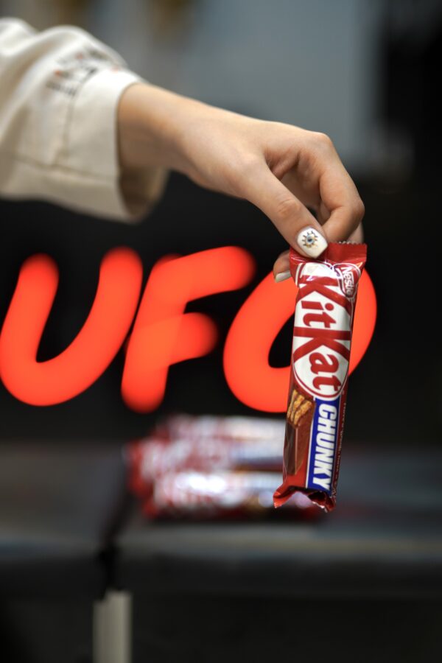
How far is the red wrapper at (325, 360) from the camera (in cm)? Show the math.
Edges: (334, 243), (315, 504)
Real span ≈ 14.8 cm
Span in the image = √((334 - 315)² + (504 - 243)²) = 262 px
Focal length ≈ 920 px
Depth = focal length · real span / span in the image = 920 · 14.8 / 262 = 52.0 cm
